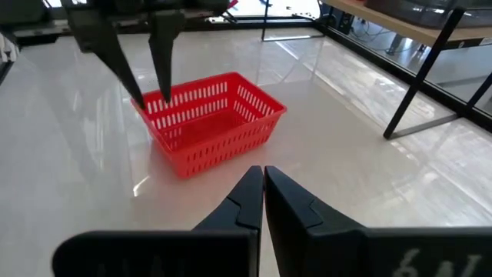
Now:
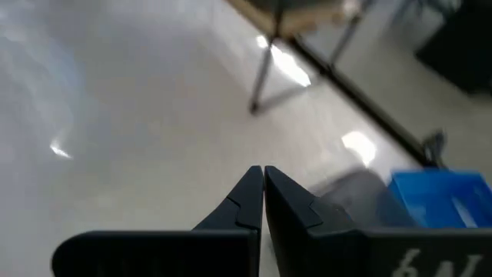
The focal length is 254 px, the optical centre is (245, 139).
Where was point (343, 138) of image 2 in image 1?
out of view
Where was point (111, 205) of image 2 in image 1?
hidden
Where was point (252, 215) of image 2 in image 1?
on the gripper
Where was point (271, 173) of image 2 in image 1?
on the gripper
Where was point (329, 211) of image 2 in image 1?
on the gripper
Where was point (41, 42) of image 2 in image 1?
[179, 65]
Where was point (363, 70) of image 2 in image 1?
out of view
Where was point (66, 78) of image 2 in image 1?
hidden
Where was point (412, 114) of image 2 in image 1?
out of view
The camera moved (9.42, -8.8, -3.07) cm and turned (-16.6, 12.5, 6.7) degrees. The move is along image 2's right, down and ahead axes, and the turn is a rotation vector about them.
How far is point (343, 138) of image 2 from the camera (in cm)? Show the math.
In image 1: out of view, so can't triangulate
Estimated depth: about 41.8 cm
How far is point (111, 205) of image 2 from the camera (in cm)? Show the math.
In image 1: hidden, so can't triangulate
Estimated depth: about 28.3 cm
